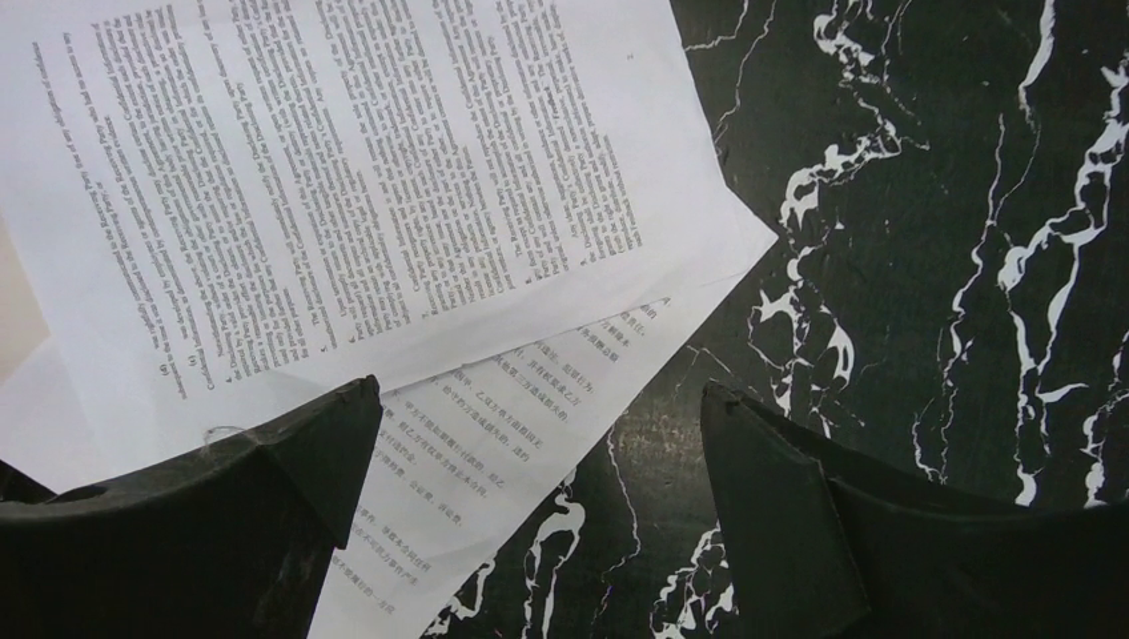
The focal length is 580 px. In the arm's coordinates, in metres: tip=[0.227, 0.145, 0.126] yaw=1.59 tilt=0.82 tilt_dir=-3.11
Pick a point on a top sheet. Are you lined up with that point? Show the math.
Top sheet: at (338, 189)
Going straight down, the gripper lands at: (548, 350)
Error right in the picture ≈ -0.093 m
Error up in the picture ≈ 0.072 m
Picture right, in the arm's axes = (cos(yaw), sin(yaw)) = (cos(1.59), sin(1.59)) = (-0.019, 1.000)
Picture up, in the arm's axes = (-sin(yaw), cos(yaw)) = (-1.000, -0.019)
Move = error right × picture right + error up × picture up = -0.093 × (-0.019, 1.000) + 0.072 × (-1.000, -0.019) = (-0.070, -0.094) m
New position = tip + move = (0.227, 0.145) + (-0.070, -0.094) = (0.157, 0.051) m
Length of the move = √((-0.070)² + (-0.094)²) = 0.117 m
Lined up (within 0.02 m)? 0.117 ≥ 0.02, so no
